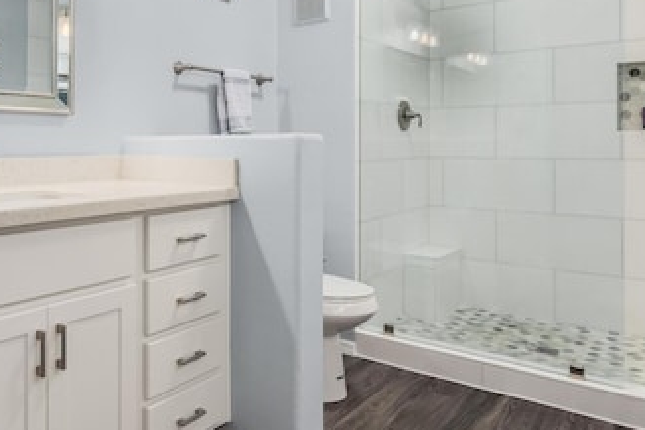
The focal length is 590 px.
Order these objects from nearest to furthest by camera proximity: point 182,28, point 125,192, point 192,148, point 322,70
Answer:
point 125,192 < point 192,148 < point 182,28 < point 322,70

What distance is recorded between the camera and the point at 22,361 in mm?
1239

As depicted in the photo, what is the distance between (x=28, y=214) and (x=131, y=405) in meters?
0.63

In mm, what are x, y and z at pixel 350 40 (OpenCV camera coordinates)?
(126, -841, 2784)

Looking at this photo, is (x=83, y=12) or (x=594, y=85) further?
(x=594, y=85)

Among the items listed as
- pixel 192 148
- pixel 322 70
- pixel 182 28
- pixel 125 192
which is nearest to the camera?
pixel 125 192

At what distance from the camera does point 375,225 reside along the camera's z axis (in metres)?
2.98

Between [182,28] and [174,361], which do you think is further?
[182,28]

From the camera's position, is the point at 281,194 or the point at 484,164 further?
the point at 484,164

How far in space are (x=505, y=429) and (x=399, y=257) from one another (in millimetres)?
1021

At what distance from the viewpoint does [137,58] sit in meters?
2.17

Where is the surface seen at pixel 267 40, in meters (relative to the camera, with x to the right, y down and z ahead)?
(-0.29, -0.90, 2.91)

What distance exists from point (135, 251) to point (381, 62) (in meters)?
1.84

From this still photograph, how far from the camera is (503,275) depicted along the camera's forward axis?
10.5 feet

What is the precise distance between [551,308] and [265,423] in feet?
5.76

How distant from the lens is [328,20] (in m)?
2.82

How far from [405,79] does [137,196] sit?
6.37 feet

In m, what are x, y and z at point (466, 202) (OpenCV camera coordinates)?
(0.72, -0.08, 3.23)

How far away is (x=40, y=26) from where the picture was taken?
178cm

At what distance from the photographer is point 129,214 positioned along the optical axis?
1.47 meters

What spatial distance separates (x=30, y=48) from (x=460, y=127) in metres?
2.19

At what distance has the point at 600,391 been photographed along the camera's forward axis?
7.82ft

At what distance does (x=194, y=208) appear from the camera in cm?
169
